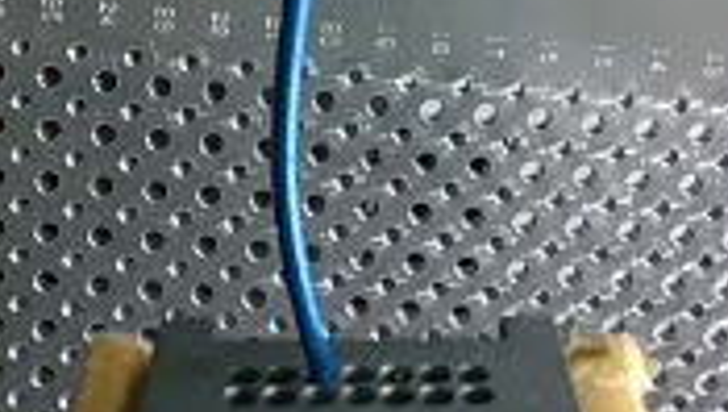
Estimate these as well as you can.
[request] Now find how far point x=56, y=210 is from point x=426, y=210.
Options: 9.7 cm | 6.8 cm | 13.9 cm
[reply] 13.9 cm
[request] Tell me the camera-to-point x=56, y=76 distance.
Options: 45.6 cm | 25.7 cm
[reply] 45.6 cm
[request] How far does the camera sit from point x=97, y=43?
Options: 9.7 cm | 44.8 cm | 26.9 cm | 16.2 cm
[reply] 44.8 cm
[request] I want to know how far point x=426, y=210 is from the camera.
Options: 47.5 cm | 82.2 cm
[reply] 47.5 cm
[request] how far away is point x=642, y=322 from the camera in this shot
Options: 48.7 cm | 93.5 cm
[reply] 48.7 cm
